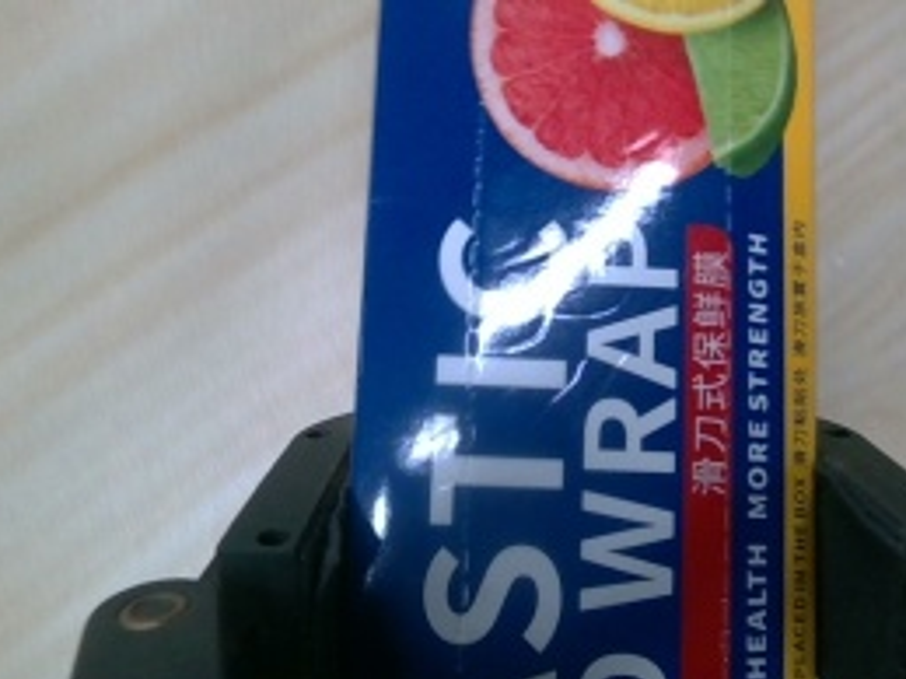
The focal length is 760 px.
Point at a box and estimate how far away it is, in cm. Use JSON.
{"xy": [575, 316], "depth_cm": 8.7}
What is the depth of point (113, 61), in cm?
13.2
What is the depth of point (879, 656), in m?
0.075
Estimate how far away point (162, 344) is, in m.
0.129
